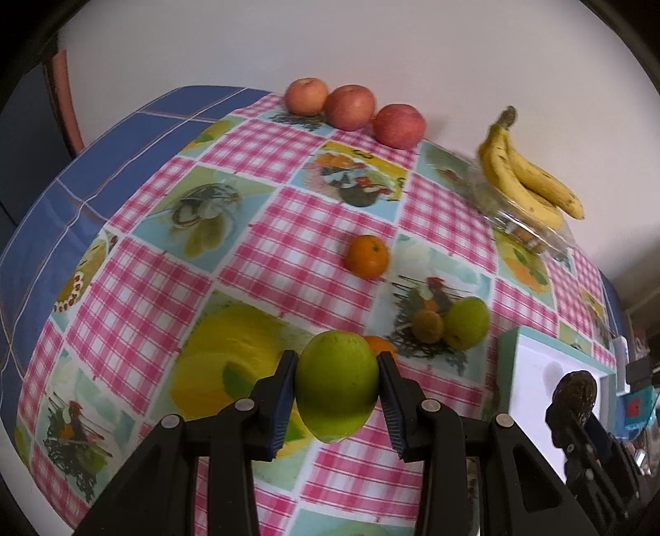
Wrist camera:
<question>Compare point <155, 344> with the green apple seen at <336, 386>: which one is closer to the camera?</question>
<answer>The green apple seen at <336, 386></answer>
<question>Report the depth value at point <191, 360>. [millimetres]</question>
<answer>155 mm</answer>
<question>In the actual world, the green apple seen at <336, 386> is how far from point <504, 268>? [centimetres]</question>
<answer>25.4 cm</answer>
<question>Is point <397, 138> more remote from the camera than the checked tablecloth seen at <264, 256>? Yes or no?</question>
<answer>Yes</answer>
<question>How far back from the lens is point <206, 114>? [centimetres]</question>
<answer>30.5 cm</answer>
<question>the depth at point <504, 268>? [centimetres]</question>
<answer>24.3 cm</answer>
